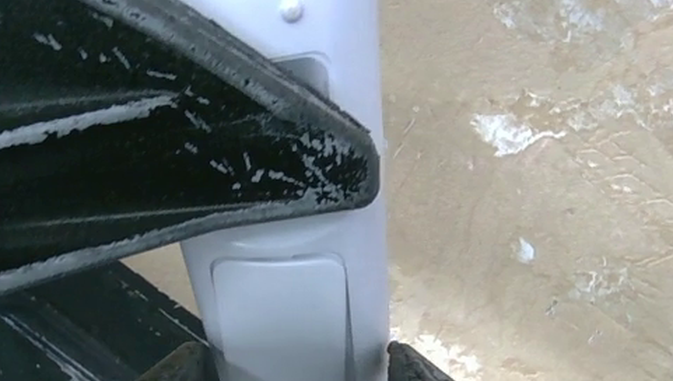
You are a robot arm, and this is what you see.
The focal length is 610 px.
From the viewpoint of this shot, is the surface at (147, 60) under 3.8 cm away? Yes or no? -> no
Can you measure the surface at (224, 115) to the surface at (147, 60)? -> 1.4 cm
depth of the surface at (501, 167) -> 24.5 cm
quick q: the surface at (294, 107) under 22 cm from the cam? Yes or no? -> yes
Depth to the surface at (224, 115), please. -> 9.4 cm
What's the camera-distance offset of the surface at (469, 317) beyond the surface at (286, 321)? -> 12.6 cm
